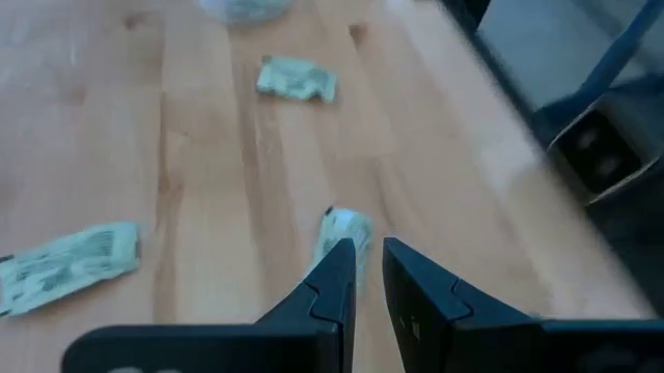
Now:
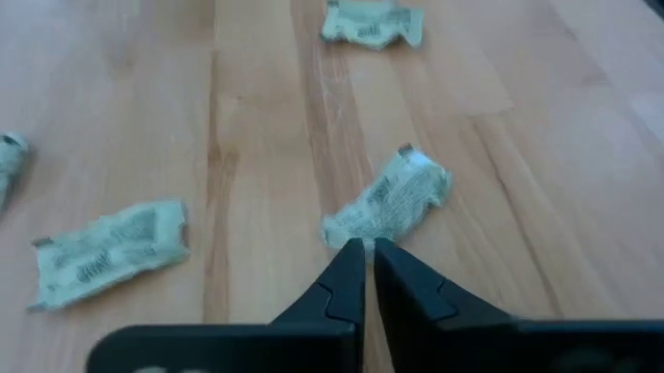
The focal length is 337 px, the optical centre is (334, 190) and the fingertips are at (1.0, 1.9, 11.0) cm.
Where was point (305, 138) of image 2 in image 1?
[240, 171]
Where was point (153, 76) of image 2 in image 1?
[104, 109]
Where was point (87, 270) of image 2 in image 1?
[50, 281]
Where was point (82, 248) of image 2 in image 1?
[44, 262]
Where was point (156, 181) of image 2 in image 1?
[110, 206]
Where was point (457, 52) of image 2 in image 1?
[360, 108]
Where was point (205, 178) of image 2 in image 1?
[155, 204]
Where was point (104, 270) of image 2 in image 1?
[65, 281]
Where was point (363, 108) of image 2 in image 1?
[287, 149]
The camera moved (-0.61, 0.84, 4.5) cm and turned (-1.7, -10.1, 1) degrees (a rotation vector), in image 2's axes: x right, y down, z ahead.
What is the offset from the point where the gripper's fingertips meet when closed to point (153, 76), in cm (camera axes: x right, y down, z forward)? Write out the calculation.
Match in image 1: (104, 109)
Lens distortion: small
Corrected for the turn = (104, 109) rotated by (1.7, 10.1, -1) degrees = (180, 110)
Shift in y = 110 − 76 = 34 px
Pixels from centre = 110 − 190 = -80 px
Depth = (focal length × move down − pixels from centre × move ahead) ÷ shift = (337 × 0.84 − (-80) × 4.5) ÷ 34 = (283.08 − (-360)) ÷ 34 = 643.08 ÷ 34 = 18.9 cm
Right of the camera ≈ -10.3 cm
Down from the camera ≈ -6.5 cm
From the fingertips = (right, down, depth) − fingertips = (-10.3, -6.5, 18.9) − (1.0, 1.9, 11.0) = (-11.3, -8.4, 7.9) cm
Between the fingers? no
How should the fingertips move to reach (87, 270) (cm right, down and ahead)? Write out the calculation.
Match in image 1: (50, 281)
Lens distortion: small
Corrected for the turn = (50, 281) rotated by (1.7, 10.1, -1) degrees = (142, 264)
Shift in x = 142 − 87 = 55 px
Pixels from centre = 142 − 334 = -192 px
Depth = (focal length × move right − pixels from centre × move ahead) ÷ shift = (337 × (-0.61) − (-192) × 4.5) ÷ 55 = (-205.57 − (-864)) ÷ 55 = 658.43 ÷ 55 = 12.0 cm
Right of the camera = (x − centre x) × depth ÷ focal length = (87 − 334) × 12.0 ÷ 337 = -8.8 cm
Down from the camera = (y − centre y) × depth ÷ focal length = (270 − 190) × 12.0 ÷ 337 = 2.8 cm
From the fingertips = (right, down, depth) − fingertips = (-8.8, 2.8, 12.0) − (1.0, 1.9, 11.0) = (-9.8, 0.9, 1.0) cm
Between the fingers? no
